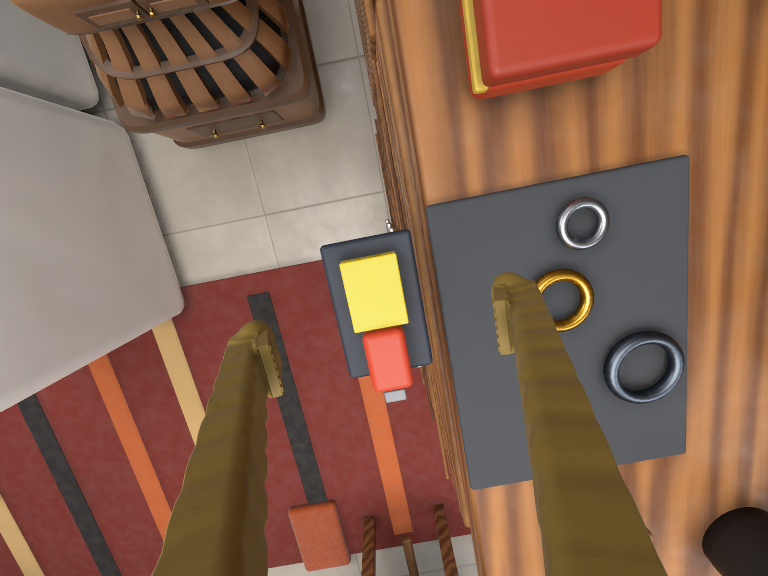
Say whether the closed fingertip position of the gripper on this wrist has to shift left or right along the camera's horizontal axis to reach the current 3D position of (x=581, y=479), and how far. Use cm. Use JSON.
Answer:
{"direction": "right", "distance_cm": 4.2}

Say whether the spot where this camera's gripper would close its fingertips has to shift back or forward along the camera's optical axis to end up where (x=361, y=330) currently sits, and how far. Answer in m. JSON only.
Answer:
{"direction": "forward", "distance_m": 0.145}

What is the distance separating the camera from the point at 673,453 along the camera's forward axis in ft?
1.467

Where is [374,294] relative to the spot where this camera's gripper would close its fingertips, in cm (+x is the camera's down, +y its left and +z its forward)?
(-1.8, 1.0, 13.6)

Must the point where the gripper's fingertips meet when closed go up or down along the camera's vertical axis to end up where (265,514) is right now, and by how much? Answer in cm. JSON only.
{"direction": "down", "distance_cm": 4.6}

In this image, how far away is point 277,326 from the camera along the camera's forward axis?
54.38 inches

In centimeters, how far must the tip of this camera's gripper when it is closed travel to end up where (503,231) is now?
21.2

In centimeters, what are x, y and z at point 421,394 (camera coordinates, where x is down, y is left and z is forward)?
(44.6, -15.7, 146.7)

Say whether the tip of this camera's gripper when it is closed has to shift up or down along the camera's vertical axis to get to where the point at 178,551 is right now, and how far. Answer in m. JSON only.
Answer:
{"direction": "down", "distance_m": 0.033}

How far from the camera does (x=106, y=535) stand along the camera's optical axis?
1.611m

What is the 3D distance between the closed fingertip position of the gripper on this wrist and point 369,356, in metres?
0.153

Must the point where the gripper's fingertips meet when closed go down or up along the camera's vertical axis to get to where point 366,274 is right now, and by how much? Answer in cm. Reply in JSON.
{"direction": "up", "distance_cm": 3.9}

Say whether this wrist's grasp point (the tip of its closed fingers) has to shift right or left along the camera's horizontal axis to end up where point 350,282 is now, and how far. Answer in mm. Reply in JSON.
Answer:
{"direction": "left", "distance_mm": 35}

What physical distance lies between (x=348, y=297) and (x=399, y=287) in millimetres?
55

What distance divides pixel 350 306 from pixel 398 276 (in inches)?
2.36

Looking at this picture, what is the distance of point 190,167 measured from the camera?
4.137 feet

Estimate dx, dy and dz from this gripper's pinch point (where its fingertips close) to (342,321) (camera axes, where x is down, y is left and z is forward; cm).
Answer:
(1.3, 4.7, 16.1)

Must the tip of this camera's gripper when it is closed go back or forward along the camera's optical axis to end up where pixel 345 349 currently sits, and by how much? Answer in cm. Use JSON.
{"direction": "forward", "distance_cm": 17.0}

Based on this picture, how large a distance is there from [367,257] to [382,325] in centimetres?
7.5

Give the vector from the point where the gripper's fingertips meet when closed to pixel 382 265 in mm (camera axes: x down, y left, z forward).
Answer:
(-48, 2, 129)
